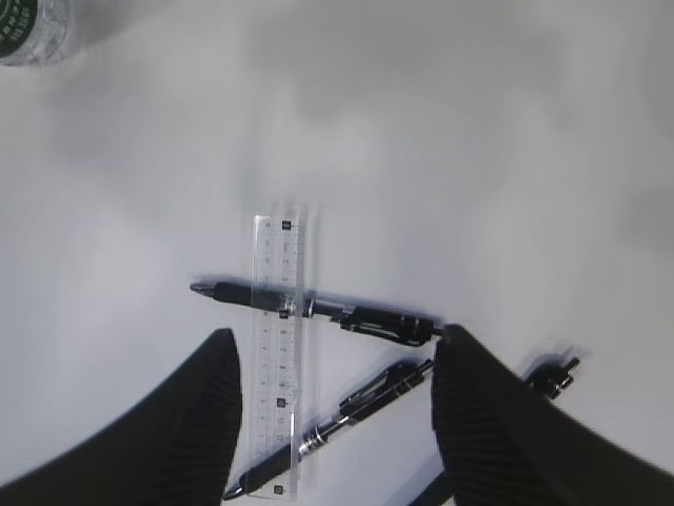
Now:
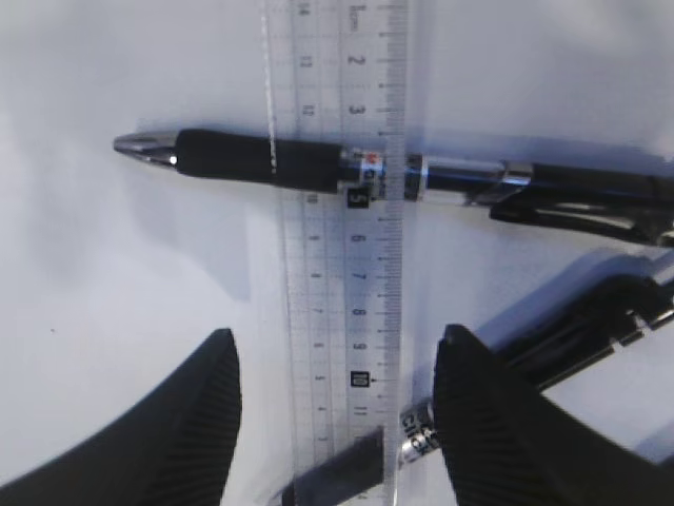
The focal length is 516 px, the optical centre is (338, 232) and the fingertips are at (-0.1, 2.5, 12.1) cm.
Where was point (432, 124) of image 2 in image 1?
[320, 288]
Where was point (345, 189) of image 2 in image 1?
[279, 310]
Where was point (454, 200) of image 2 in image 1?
[325, 319]
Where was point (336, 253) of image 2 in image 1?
[273, 338]
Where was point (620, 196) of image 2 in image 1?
[389, 321]
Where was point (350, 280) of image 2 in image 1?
[279, 351]
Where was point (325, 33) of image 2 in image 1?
[274, 250]
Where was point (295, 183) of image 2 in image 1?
[259, 307]
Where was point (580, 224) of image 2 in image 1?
[377, 333]
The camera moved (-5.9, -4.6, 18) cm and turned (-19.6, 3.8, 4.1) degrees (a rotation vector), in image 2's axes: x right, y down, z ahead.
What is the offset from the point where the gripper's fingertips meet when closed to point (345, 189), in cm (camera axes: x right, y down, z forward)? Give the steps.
Same point in image 1: (279, 310)
Lens distortion: small
With the camera's turn undone = (279, 310) rotated by (19.6, -3.8, -4.1) degrees = (243, 137)
Shift in x = 243 - 345 = -102 px
Pixels from centre = 243 - 338 = -95 px
Depth = (focal length * move right - pixels from centre * move ahead) / shift = (516 * (-5.9) - (-95) * 18) / (-102) = (-3044.4 - (-1710)) / (-102) = -1334.4 / (-102) = 13.1 cm
Right of the camera = (x - centre x) * depth / focal length = (345 - 338) * 13.1 / 516 = 0.2 cm
Down from the camera = (y - centre y) * depth / focal length = (189 - 232) * 13.1 / 516 = -1.1 cm
From the fingertips = (right, down, depth) - fingertips = (0.2, -1.1, 13.1) - (-0.1, 2.5, 12.1) = (0.3, -3.6, 1.0) cm
Between the fingers? no
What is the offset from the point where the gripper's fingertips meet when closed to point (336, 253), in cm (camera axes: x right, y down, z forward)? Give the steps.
Same point in image 1: (273, 338)
Lens distortion: small
With the camera's turn undone = (273, 338) rotated by (19.6, -3.8, -4.1) degrees = (240, 165)
Shift in x = 240 - 336 = -96 px
Pixels from centre = 240 - 338 = -98 px
Depth = (focal length * move right - pixels from centre * move ahead) / shift = (516 * (-5.9) - (-98) * 18) / (-96) = (-3044.4 - (-1764)) / (-96) = -1280.4 / (-96) = 13.3 cm
Right of the camera = (x - centre x) * depth / focal length = (336 - 338) * 13.3 / 516 = -0.1 cm
Down from the camera = (y - centre y) * depth / focal length = (253 - 232) * 13.3 / 516 = 0.5 cm
From the fingertips = (right, down, depth) - fingertips = (-0.1, 0.5, 13.3) - (-0.1, 2.5, 12.1) = (0.0, -2.0, 1.2) cm
Between the fingers? no
